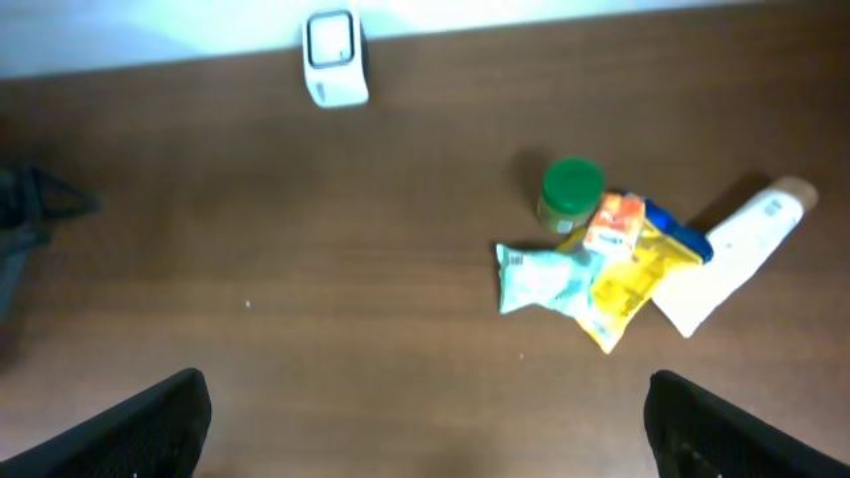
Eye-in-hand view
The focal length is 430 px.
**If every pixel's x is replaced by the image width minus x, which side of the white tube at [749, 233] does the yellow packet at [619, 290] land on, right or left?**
right

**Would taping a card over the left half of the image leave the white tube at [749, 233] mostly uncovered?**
yes

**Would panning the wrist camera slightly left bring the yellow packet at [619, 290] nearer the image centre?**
no

